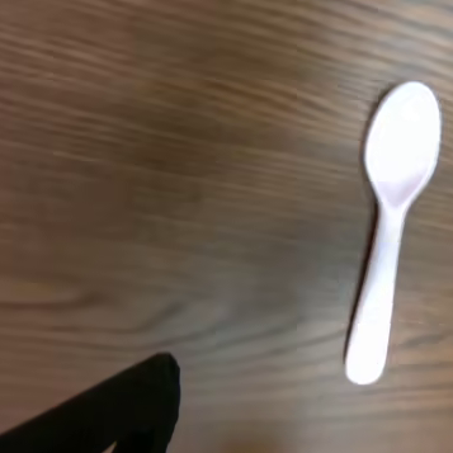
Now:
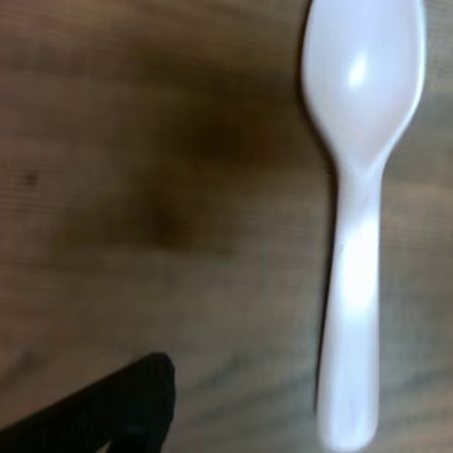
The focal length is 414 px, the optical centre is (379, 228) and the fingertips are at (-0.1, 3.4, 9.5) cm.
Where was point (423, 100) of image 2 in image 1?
[435, 170]
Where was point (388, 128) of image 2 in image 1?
[412, 186]
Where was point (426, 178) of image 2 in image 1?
[431, 215]
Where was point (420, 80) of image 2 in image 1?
[433, 159]
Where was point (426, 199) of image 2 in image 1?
[430, 228]
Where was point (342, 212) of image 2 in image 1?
[378, 232]
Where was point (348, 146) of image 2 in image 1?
[386, 195]
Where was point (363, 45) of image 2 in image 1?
[403, 135]
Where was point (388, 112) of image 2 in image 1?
[413, 176]
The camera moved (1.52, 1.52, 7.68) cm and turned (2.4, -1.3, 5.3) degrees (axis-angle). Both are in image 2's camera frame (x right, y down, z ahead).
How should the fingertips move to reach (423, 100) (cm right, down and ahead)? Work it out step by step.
In image 1: (435, 170)
Lens distortion: small
Corrected for the turn = (435, 170) rotated by (-2.4, 1.3, -5.3) degrees = (439, 182)
Shift in y = 182 - 100 = 82 px
Pixels from centre = 182 - 228 = -46 px
Depth = (focal length × move down - pixels from centre × move ahead) / shift = (414 × 1.52 - (-46) × 7.68) / 82 = (629.28 - (-353.28)) / 82 = 982.56 / 82 = 12.0 cm
Right of the camera = (x - centre x) × depth / focal length = (423 - 379) × 12.0 / 414 = 1.3 cm
Down from the camera = (y - centre y) × depth / focal length = (100 - 228) × 12.0 / 414 = -3.7 cm
Offset = (right, down, depth) - fingertips = (1.3, -3.7, 12.0) - (-0.1, 3.4, 9.5) = (1.4, -7.1, 2.5) cm
Would closing now pinch that exact spot? no
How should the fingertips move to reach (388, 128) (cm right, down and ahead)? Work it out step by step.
In image 1: (412, 186)
Lens distortion: small
Corrected for the turn = (412, 186) rotated by (-2.4, 1.3, -5.3) degrees = (418, 200)
Shift in y = 200 - 128 = 72 px
Pixels from centre = 200 - 228 = -28 px
Depth = (focal length × move down - pixels from centre × move ahead) / shift = (414 × 1.52 - (-28) × 7.68) / 72 = (629.28 - (-215.04)) / 72 = 844.32 / 72 = 11.7 cm
Right of the camera = (x - centre x) × depth / focal length = (388 - 379) × 11.7 / 414 = 0.3 cm
Down from the camera = (y - centre y) × depth / focal length = (128 - 228) × 11.7 / 414 = -2.8 cm
Offset = (right, down, depth) - fingertips = (0.3, -2.8, 11.7) - (-0.1, 3.4, 9.5) = (0.4, -6.2, 2.2) cm
Would closing now pinch that exact spot? no
